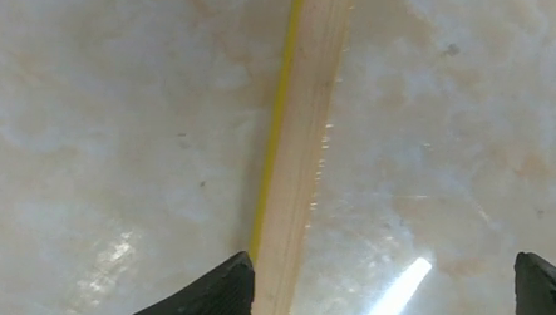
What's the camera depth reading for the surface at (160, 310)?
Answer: Around 0.107 m.
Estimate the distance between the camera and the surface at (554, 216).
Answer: Around 0.239 m.
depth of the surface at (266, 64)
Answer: Around 0.210 m.
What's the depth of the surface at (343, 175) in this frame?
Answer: Around 0.222 m.
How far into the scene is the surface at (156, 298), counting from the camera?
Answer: Around 0.222 m.
